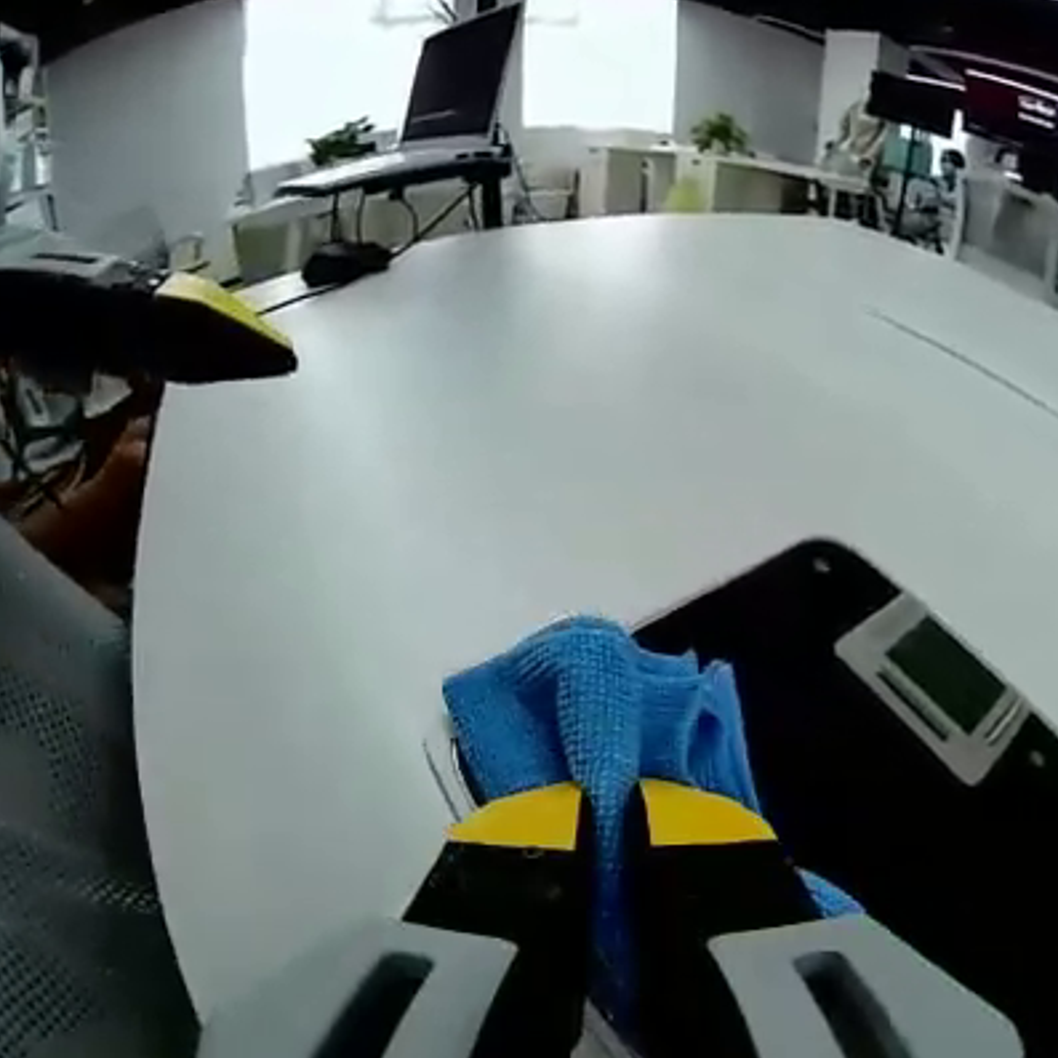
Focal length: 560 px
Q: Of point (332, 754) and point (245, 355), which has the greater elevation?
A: Point (245, 355)
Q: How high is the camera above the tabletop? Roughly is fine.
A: 14 cm
